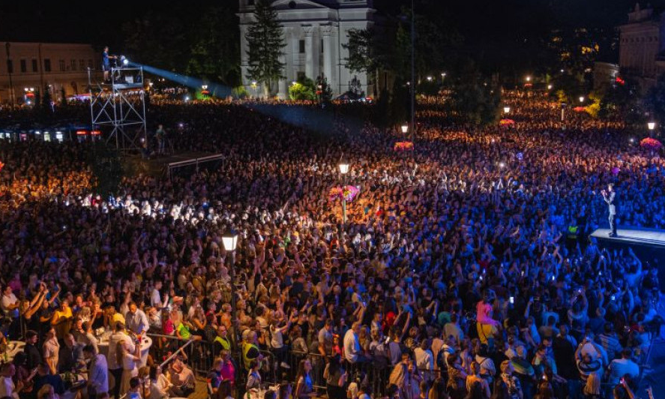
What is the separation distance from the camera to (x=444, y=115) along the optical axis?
148ft

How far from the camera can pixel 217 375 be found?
7.84 metres

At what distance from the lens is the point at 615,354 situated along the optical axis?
9.30 m

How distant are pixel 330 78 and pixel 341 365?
57284 mm

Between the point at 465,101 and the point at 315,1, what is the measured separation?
28.1 m

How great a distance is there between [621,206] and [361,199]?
22.1 feet

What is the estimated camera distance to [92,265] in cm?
1264

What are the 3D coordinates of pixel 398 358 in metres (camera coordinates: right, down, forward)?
(0.85, 2.05, 8.78)

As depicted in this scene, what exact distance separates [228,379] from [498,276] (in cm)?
553

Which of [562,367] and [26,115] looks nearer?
[562,367]

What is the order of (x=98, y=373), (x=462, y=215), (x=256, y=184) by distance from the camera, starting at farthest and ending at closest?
(x=256, y=184)
(x=462, y=215)
(x=98, y=373)

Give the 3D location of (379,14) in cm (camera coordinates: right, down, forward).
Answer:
(503, -1967, 7059)

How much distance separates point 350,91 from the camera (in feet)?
198

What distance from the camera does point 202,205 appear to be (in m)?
17.8

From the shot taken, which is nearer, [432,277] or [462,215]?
[432,277]

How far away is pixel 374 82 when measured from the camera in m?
63.8

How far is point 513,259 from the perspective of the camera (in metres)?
13.1

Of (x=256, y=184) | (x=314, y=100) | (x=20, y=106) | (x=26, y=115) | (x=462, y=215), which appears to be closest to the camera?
(x=462, y=215)

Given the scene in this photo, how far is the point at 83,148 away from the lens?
2348 centimetres

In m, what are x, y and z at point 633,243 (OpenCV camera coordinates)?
(6.40, 0.93, 14.40)

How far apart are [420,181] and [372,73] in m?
44.1

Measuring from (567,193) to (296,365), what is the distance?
1145cm

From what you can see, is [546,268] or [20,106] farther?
[20,106]
